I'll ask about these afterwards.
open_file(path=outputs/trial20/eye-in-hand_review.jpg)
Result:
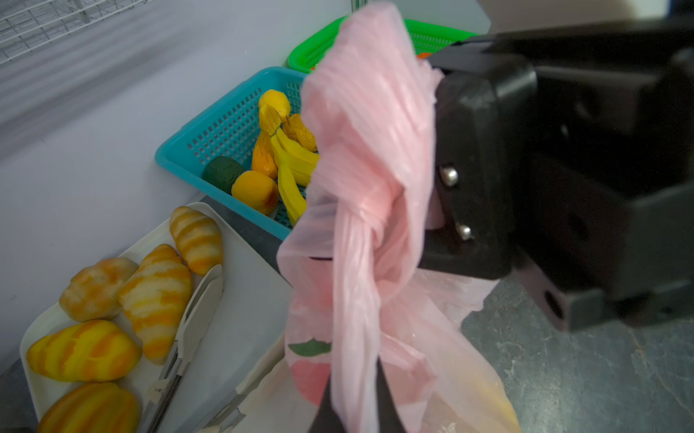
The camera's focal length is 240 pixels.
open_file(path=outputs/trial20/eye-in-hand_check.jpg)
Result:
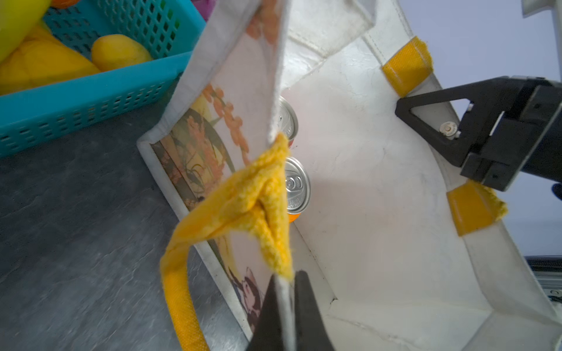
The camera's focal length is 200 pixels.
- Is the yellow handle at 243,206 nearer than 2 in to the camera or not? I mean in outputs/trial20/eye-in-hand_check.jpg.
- No
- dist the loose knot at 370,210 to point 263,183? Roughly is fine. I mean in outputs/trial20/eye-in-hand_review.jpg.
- 13 in
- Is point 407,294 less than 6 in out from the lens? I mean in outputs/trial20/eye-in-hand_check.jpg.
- No
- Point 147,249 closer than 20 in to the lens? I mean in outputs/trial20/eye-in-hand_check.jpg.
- Yes
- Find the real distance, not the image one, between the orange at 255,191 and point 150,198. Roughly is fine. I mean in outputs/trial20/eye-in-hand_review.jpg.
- 8 in
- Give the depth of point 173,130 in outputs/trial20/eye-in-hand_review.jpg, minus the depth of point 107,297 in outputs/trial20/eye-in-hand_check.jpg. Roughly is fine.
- 8 in
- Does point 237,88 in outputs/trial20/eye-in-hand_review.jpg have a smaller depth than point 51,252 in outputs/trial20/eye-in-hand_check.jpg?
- No
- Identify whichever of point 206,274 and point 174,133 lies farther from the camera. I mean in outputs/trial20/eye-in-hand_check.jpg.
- Point 206,274
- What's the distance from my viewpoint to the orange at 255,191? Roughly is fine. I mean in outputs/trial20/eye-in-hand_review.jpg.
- 14 in
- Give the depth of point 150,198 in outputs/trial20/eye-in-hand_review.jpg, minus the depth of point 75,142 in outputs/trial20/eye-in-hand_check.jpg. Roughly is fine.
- 8 in
